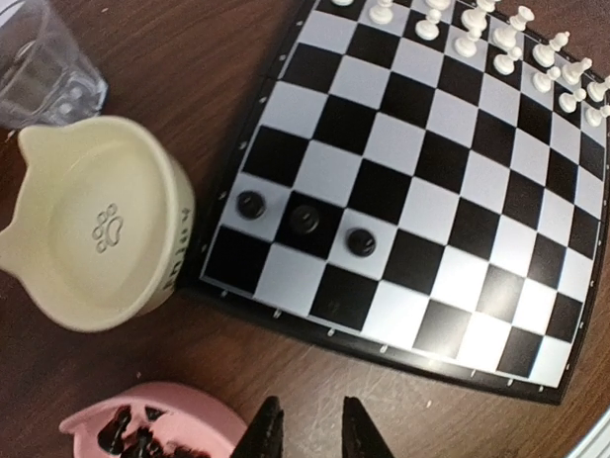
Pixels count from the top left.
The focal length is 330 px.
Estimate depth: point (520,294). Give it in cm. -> ~17.9 cm.
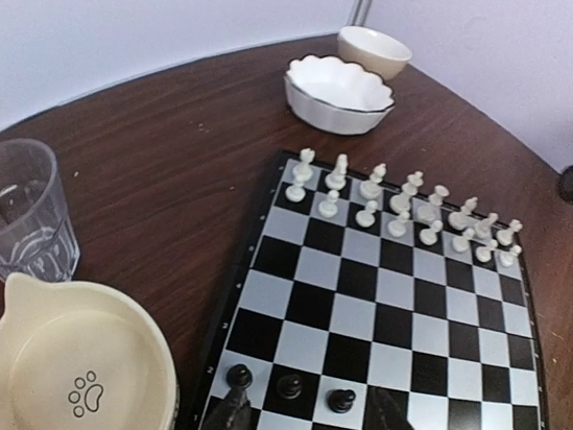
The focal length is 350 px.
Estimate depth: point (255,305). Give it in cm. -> ~23.3 cm.
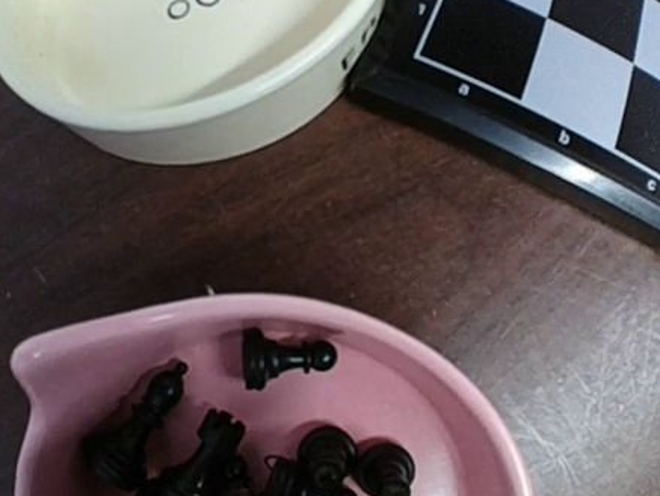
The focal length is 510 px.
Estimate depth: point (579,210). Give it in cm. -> ~14.6 cm.
